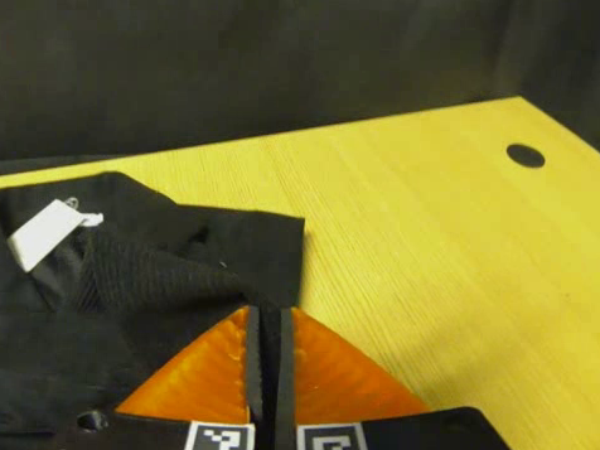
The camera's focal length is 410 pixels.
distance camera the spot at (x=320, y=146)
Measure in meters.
0.397 m.

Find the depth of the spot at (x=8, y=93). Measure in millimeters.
330 mm.

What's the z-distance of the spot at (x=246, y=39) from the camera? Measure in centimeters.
35.7 cm.

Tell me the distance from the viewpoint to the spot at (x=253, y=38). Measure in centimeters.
35.8 cm.

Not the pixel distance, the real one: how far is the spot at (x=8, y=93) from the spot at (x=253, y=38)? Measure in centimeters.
28.6 cm.

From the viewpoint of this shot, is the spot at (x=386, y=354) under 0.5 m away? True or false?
True.

